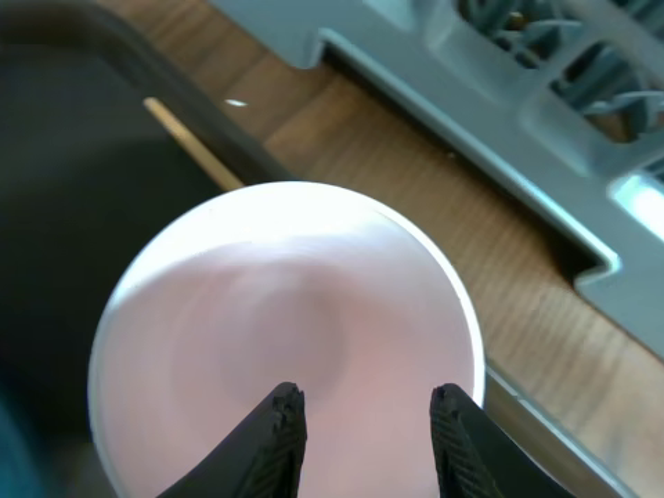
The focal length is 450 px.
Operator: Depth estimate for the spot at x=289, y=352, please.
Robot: Somewhere near 15.8 cm.
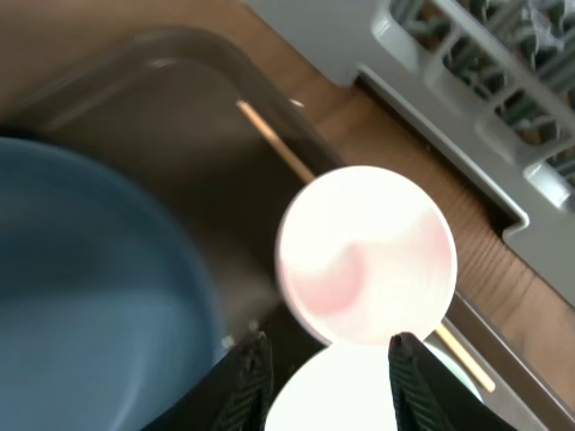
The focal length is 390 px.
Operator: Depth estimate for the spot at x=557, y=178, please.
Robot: Somewhere near 20.6 cm.
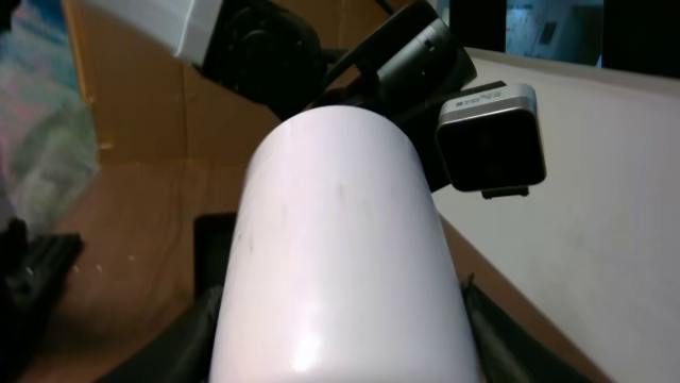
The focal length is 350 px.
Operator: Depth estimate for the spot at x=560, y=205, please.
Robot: Somewhere near 53.5 cm.
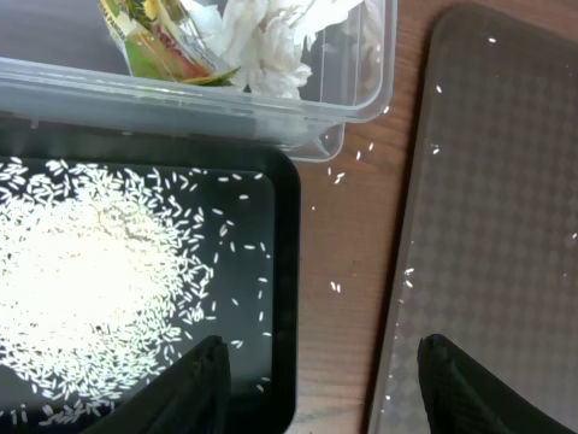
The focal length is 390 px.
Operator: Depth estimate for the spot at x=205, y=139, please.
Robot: Somewhere near 27.4 cm.
